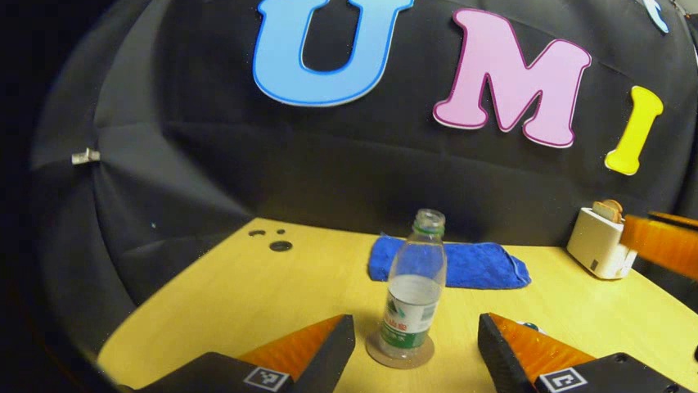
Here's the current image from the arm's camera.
Between the round brown coaster at pixel [407, 363] and the pale wooden desk at pixel [231, 300], the more distant from the lens is the pale wooden desk.
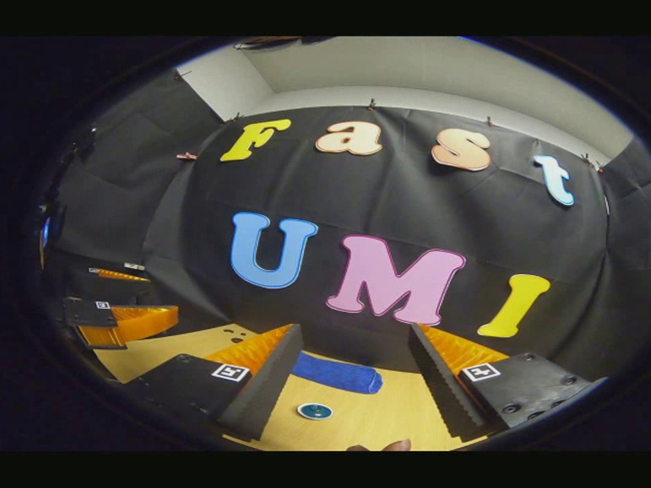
Between the small round coaster at pixel [314, 410] and the spot at [336, 347], the more distant from the lens is the spot at [336, 347].
